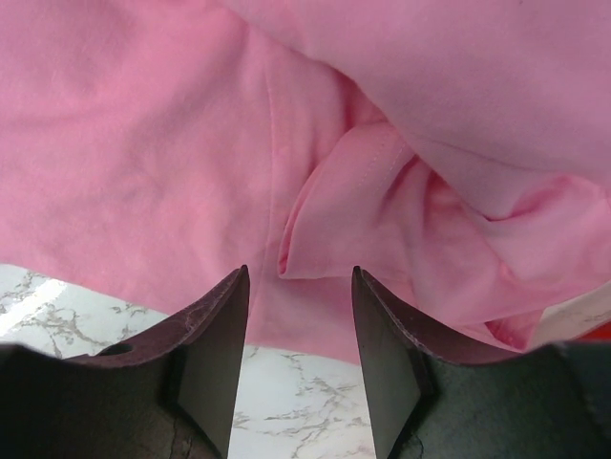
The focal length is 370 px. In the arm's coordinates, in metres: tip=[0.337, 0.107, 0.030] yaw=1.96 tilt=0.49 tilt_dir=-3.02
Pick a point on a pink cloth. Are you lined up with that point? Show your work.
Pink cloth: pixel (421, 142)
Going straight down, the gripper lands at: (295, 269)
Error right in the image ~ 0.036 m
Error up in the image ~ 0.057 m
Image right, in the arm's axes = (cos(yaw), sin(yaw)) = (cos(1.96), sin(1.96)) = (-0.379, 0.925)
Image up, in the arm's axes = (-sin(yaw), cos(yaw)) = (-0.925, -0.379)
Move = error right * image right + error up * image up = 0.036 * (-0.379, 0.925) + 0.057 * (-0.925, -0.379) = (-0.066, 0.012) m
New position = tip + move = (0.337, 0.107) + (-0.066, 0.012) = (0.271, 0.119) m
Distance to move = sqrt((-0.066)**2 + 0.012**2) = 0.067 m
Lined up (within 0.02 m)? 0.067 >= 0.02, so no
